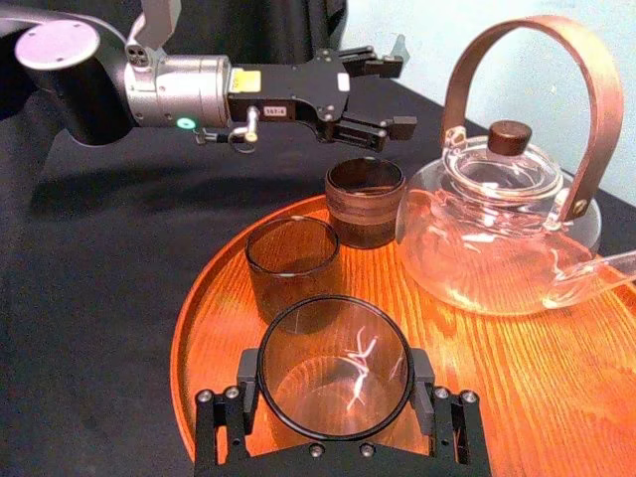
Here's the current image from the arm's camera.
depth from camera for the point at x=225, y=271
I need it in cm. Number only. 34.6
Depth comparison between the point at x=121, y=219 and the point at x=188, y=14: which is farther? point at x=188, y=14
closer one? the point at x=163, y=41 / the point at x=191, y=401 point at x=191, y=401
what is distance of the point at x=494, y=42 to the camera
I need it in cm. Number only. 25.8
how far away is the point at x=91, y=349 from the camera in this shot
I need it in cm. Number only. 29.2
